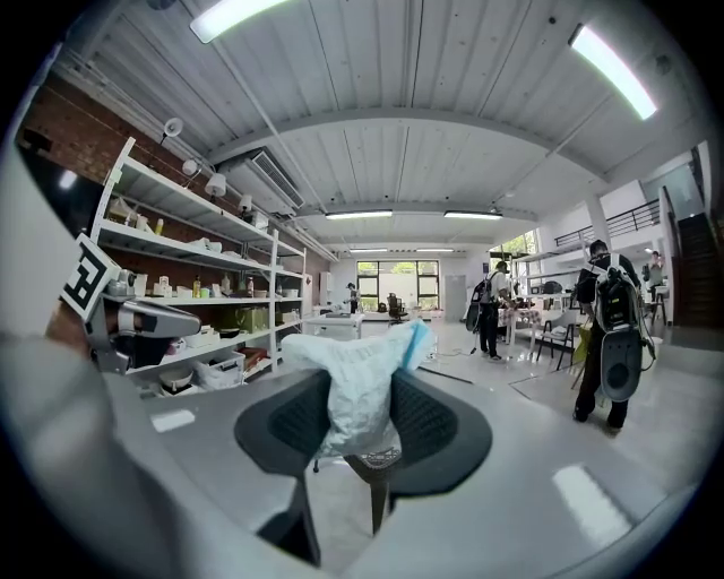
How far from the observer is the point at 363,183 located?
255.9 centimetres

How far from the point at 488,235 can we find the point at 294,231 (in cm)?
526.9

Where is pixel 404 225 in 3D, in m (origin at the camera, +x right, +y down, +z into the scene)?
(0.993, -1.528, 4.158)

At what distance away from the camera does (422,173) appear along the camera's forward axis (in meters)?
2.240

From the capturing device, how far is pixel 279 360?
95.55 inches

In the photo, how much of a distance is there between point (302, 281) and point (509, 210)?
4.586 m

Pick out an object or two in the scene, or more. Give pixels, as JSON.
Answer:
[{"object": "wad", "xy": [361, 386]}]

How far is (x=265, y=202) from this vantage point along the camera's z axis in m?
2.395

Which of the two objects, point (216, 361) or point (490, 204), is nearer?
point (216, 361)

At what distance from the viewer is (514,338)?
2.184m

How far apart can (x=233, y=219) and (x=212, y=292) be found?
0.775 metres

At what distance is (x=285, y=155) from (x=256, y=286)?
2058mm

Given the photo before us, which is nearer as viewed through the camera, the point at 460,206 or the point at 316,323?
the point at 316,323

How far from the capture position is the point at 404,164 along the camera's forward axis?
2.071 metres

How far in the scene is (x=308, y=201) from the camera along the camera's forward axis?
3.034 meters

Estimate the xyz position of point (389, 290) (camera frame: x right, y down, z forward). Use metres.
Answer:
(0.823, 0.165, 5.738)

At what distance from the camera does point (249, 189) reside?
1.978 meters
